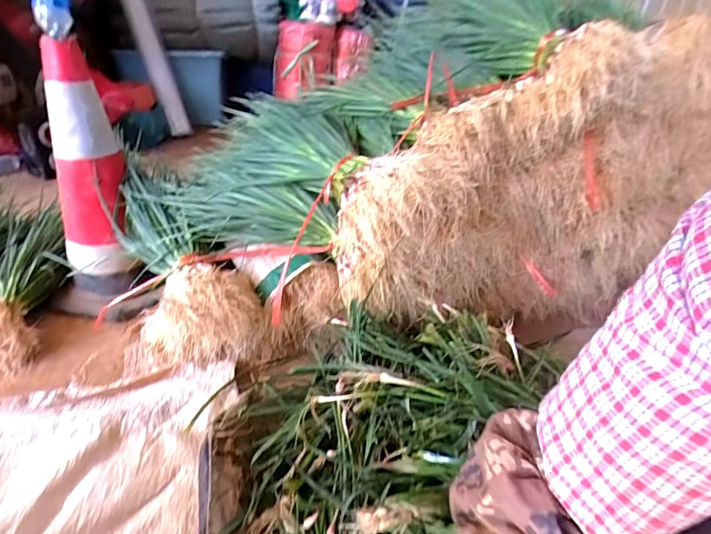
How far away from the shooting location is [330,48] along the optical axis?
170.8 cm

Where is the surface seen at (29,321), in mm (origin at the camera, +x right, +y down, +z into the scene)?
(-710, 119, 861)

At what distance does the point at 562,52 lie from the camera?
29.28 inches

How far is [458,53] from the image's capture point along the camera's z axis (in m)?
0.857

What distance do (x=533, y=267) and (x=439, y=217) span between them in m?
0.295

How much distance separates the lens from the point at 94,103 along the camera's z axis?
30.44 inches

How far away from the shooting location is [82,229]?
867mm

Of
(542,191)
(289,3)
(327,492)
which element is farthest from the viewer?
(289,3)

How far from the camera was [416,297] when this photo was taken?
76.4cm

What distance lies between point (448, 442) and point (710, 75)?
793mm

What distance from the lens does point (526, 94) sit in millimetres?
787

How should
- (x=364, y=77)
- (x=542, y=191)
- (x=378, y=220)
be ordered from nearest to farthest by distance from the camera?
(x=378, y=220)
(x=542, y=191)
(x=364, y=77)

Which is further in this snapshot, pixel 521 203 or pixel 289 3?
pixel 289 3

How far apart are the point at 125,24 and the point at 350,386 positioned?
67.28 inches

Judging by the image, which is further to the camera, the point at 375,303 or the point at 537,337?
the point at 537,337

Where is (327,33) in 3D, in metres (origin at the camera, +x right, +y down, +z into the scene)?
(-0.111, -0.872, 1.583)

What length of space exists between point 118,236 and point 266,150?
363mm

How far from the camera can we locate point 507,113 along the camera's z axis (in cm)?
78.4

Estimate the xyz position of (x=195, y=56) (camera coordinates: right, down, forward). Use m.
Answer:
(-0.647, -0.847, 1.656)

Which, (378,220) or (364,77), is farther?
(364,77)

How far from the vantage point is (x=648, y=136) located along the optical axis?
2.762 ft

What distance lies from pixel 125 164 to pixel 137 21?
4.071 ft

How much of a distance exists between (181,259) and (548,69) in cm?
75.8
